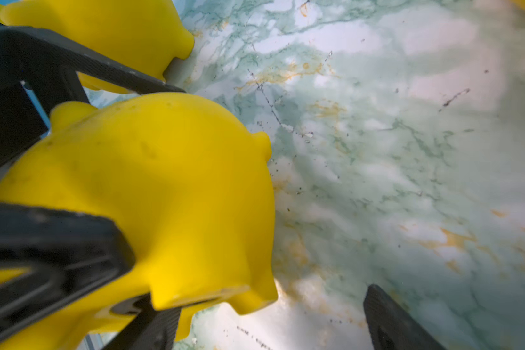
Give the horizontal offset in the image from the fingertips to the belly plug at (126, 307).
Around 49 mm left.
